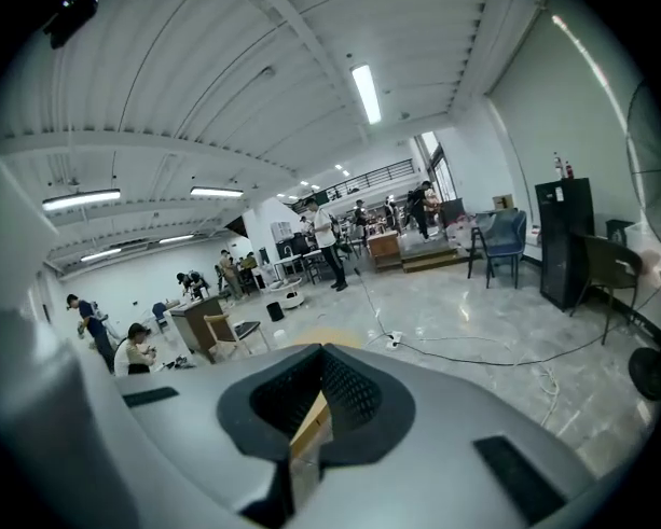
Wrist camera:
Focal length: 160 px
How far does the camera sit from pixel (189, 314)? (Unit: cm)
145.3 centimetres.
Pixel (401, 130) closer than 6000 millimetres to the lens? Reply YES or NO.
YES.
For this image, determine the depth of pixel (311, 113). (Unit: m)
Estimated at 1.859 metres.
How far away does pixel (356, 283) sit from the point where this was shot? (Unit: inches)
Depth: 124.9 inches.
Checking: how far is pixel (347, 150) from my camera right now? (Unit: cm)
Somewhere near 304.4 centimetres.
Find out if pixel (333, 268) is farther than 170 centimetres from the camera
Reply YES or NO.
YES.
